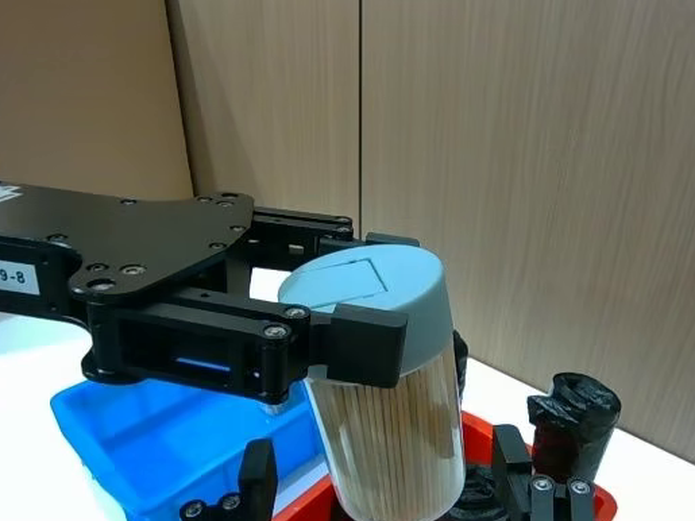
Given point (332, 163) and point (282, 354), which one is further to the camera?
point (332, 163)

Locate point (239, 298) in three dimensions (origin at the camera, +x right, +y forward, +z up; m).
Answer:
(-0.026, 0.132, -0.010)

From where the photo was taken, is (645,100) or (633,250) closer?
(645,100)

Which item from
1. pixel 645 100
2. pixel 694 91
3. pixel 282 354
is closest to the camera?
pixel 282 354

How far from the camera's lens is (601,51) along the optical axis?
443 millimetres

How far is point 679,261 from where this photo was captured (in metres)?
0.45

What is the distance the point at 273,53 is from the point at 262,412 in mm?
471

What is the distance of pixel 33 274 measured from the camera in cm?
14.8

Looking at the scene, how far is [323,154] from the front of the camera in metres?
0.72

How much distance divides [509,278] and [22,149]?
68.0 centimetres

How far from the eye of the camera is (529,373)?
596 millimetres

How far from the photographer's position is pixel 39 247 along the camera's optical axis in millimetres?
145

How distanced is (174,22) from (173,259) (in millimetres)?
839

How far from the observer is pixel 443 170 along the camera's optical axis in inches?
23.42

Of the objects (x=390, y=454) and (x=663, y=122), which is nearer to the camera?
(x=390, y=454)

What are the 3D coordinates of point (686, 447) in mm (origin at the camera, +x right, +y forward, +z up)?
(330, 492, -182)

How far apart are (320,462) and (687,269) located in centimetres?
37.3

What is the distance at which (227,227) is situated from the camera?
0.551 ft

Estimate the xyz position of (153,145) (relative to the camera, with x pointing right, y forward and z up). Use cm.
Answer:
(-32.1, 89.9, 19.0)

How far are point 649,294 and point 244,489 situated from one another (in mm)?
452

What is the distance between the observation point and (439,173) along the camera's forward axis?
0.60m

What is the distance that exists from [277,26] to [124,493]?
1.894 ft

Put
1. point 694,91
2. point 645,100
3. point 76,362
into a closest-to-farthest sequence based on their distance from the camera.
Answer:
1. point 694,91
2. point 645,100
3. point 76,362
